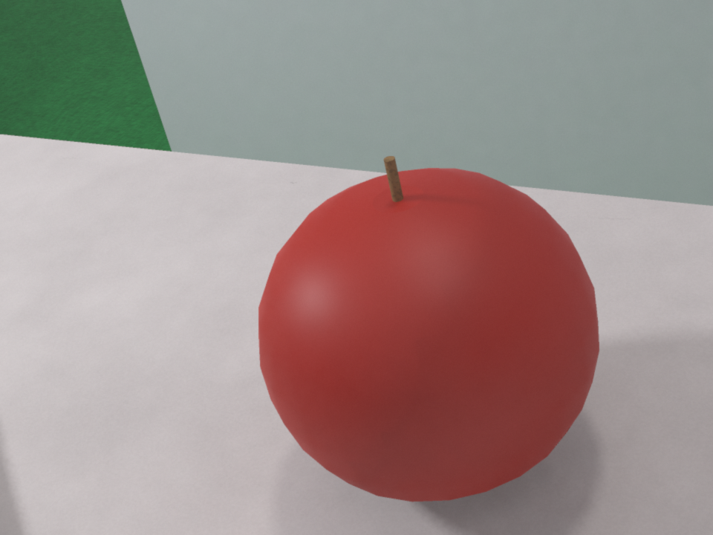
Prompt: I'm wondering how far the spot at (382, 117) is from the spot at (555, 13).
A) 17.2cm
B) 9.0cm
Response: A) 17.2cm

Prompt: I'm wondering how far the spot at (36, 383) is from the spot at (712, 207).
A) 10.3cm
B) 15.0cm
C) 22.0cm
Response: C) 22.0cm

Prompt: I'm wondering how far the spot at (480, 165) is from the spot at (268, 336).
A) 58.5cm
B) 168.1cm
C) 83.1cm
D) 118.2cm
Response: A) 58.5cm

Prompt: How much distance separates the camera from the spot at (382, 117)?
A) 256.4cm
B) 47.9cm
C) 83.8cm
D) 146.6cm
Response: C) 83.8cm

